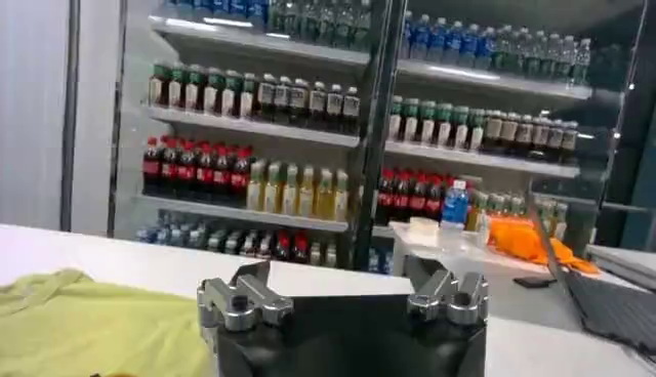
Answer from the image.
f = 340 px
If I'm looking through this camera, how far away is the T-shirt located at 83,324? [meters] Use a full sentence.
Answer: The scene depth at the T-shirt located at 83,324 is 0.39 metres.
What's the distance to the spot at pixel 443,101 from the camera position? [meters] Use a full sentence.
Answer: Judging by eye, the spot at pixel 443,101 is 1.64 metres from the camera.
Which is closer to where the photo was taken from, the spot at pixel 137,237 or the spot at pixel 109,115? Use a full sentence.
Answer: In this photo, of the spot at pixel 137,237 and the spot at pixel 109,115, the one closer to the camera is the spot at pixel 137,237.
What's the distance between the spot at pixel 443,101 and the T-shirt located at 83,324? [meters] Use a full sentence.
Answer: Measured in 3D, the distance from the spot at pixel 443,101 to the T-shirt located at 83,324 is 1.62 metres.
